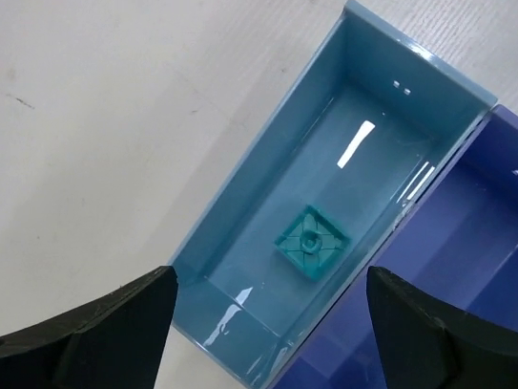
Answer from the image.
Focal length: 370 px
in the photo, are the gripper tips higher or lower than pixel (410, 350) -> higher
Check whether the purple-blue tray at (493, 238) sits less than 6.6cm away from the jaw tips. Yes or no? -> no
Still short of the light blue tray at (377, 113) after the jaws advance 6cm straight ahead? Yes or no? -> yes
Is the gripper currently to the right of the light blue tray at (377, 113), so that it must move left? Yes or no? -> no
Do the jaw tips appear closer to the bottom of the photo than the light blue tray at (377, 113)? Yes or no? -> yes
